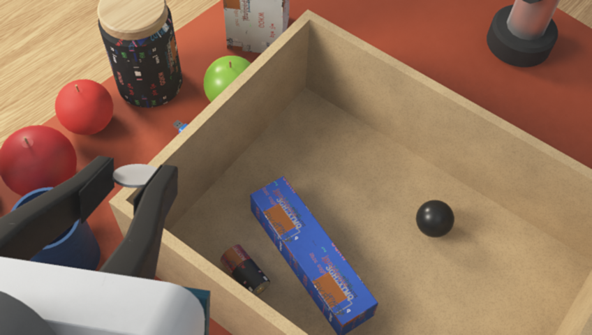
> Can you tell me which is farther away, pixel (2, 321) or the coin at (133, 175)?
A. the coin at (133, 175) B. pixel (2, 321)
A.
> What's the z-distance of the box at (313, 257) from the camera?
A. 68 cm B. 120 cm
A.
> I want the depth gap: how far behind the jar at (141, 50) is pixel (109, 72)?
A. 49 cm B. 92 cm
B.
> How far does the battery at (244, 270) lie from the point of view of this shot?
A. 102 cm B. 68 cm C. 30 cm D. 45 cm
B.
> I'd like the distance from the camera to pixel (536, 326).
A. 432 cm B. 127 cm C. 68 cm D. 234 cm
C.
